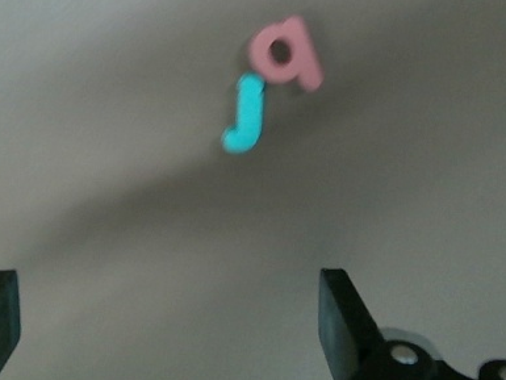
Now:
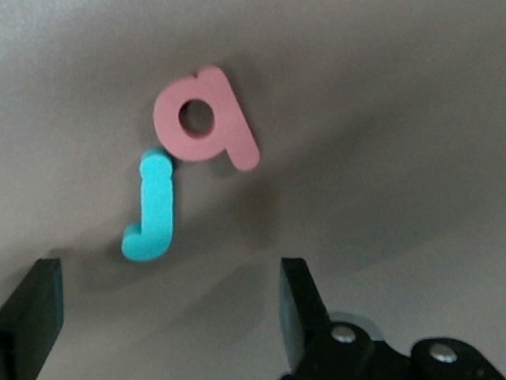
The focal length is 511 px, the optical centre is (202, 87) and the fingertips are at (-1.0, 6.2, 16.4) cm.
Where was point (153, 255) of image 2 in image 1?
[245, 148]
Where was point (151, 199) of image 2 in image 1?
[245, 107]
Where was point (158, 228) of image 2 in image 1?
[249, 128]
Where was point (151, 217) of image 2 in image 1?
[244, 120]
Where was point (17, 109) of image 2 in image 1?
[153, 44]
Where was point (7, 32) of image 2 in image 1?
out of view
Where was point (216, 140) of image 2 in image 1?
[293, 68]
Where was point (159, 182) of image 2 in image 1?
[252, 96]
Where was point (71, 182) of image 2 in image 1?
[186, 99]
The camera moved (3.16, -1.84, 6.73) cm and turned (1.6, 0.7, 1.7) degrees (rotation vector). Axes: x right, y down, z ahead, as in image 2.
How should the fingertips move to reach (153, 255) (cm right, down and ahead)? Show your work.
In image 1: (245, 148)
Lens distortion: small
Corrected for the turn = (245, 148) rotated by (-1.6, -0.7, -1.7) degrees = (241, 161)
Disparity in y = 161 - 255 = -94 px
Pixels from centre = 161 - 87 = 74 px
Depth = (focal length * move down - pixels from centre * move ahead) / disparity = (511 * (-1.84) - 74 * 6.73) / (-94) = (-940.24 - 498.02) / (-94) = -1438.26 / (-94) = 15.3 cm
Right of the camera = (x - centre x) * depth / focal length = (153 - 202) * 15.3 / 511 = -1.5 cm
Down from the camera = (y - centre y) * depth / focal length = (255 - 87) * 15.3 / 511 = 5.0 cm
Offset = (right, down, depth) - fingertips = (-1.5, 5.0, 15.3) - (-1.0, 6.2, 16.4) = (-0.5, -1.2, -1.1) cm
If I closed now, would that point be between the fingertips? maybe
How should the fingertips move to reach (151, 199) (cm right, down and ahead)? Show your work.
In image 1: (245, 107)
Lens distortion: small
Corrected for the turn = (245, 107) rotated by (-1.6, -0.7, -1.7) degrees = (240, 120)
Disparity in x = 240 - 151 = 89 px
Pixels from centre = 240 - 202 = 38 px
Depth = (focal length * move right - pixels from centre * move ahead) / disparity = (511 * 3.16 - 38 * 6.73) / 89 = (1614.76 - 255.74) / 89 = 1359.02 / 89 = 15.3 cm
Right of the camera = (x - centre x) * depth / focal length = (151 - 202) * 15.3 / 511 = -1.5 cm
Down from the camera = (y - centre y) * depth / focal length = (199 - 87) * 15.3 / 511 = 3.4 cm
Offset = (right, down, depth) - fingertips = (-1.5, 3.4, 15.3) - (-1.0, 6.2, 16.4) = (-0.5, -2.8, -1.1) cm
If I closed now, would that point be between the fingertips? no
